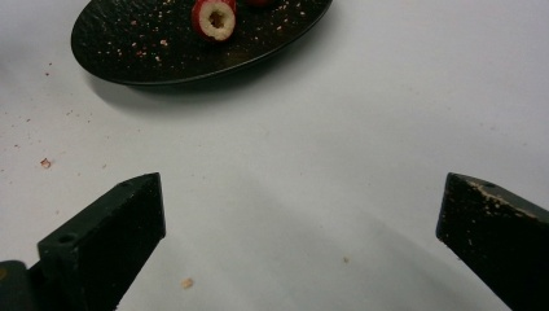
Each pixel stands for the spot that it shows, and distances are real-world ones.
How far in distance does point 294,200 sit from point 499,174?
96 millimetres

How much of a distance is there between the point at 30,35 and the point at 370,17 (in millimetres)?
312

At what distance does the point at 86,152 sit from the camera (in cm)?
17.3

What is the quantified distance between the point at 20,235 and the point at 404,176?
198 millimetres

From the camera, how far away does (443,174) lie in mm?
134

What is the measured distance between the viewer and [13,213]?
0.154 metres

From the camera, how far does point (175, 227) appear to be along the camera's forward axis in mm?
137

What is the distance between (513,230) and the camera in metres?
0.065

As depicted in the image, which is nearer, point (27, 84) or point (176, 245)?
point (176, 245)

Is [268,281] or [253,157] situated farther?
[253,157]

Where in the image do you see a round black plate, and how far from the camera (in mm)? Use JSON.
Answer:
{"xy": [128, 58], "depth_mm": 198}

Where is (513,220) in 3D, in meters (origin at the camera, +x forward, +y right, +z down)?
(0.064, 0.055, 0.015)

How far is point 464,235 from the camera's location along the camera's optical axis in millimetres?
77

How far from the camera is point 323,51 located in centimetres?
19.8

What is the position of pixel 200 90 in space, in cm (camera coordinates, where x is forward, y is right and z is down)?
(19.2, -5.1, -4.5)

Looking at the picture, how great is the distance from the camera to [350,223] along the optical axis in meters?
0.127

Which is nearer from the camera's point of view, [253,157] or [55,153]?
[253,157]

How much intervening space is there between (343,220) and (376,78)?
9.7 cm
